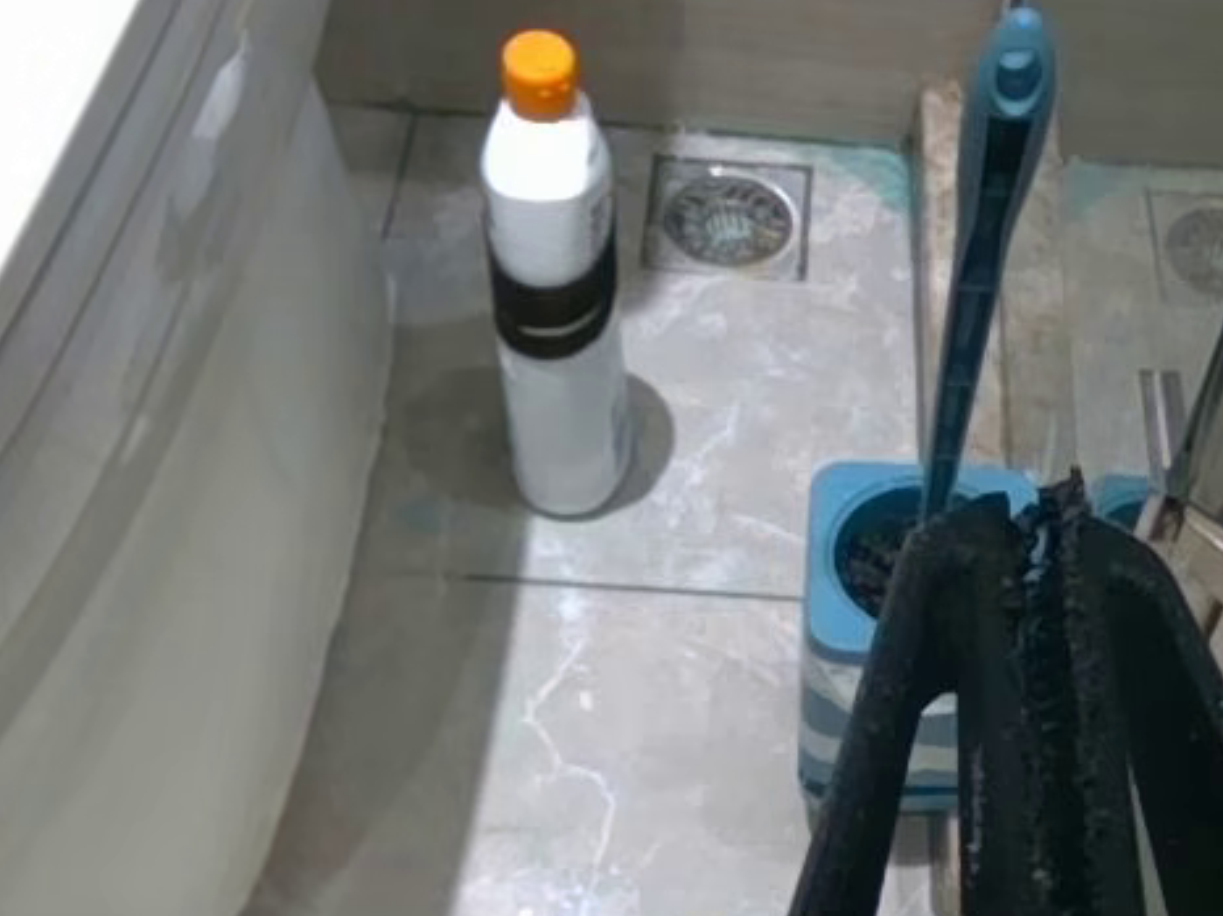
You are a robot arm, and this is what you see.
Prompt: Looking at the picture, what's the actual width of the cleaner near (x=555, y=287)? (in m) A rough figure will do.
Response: 0.06

